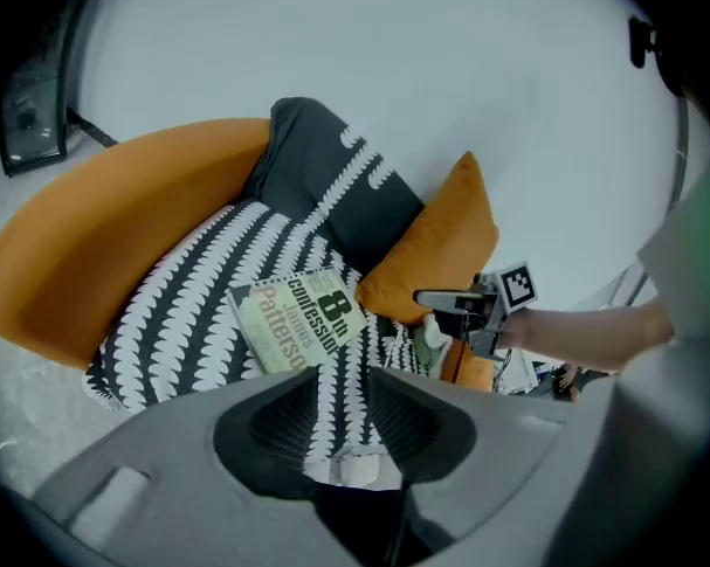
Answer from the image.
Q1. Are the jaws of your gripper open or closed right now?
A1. Your gripper's jaws are open.

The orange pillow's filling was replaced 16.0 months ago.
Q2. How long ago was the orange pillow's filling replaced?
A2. 16.0 months ago

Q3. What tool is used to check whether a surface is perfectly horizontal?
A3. A spirit level

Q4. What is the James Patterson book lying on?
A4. The black and white patterned fabric

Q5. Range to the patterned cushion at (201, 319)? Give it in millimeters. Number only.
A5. 210

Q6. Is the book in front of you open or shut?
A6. The book is shut.

